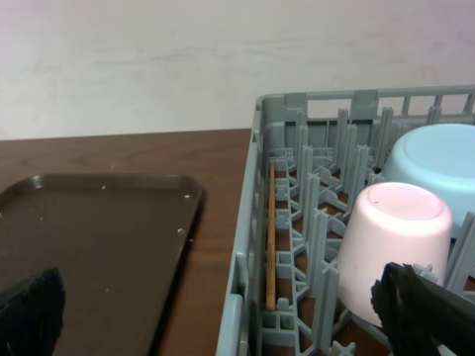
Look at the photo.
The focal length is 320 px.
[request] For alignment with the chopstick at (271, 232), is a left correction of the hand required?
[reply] nope
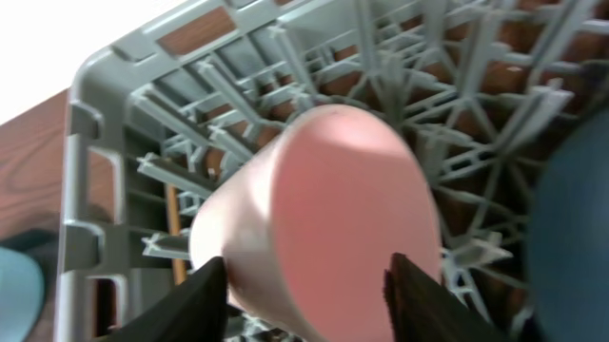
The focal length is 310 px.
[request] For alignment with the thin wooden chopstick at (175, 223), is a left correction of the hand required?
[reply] yep
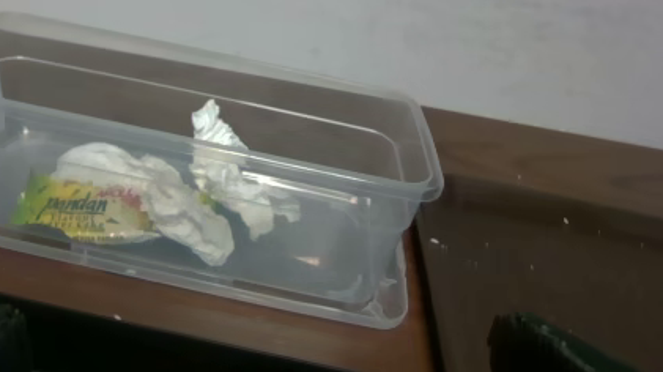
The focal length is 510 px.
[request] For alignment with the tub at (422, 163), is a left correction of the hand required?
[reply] nope
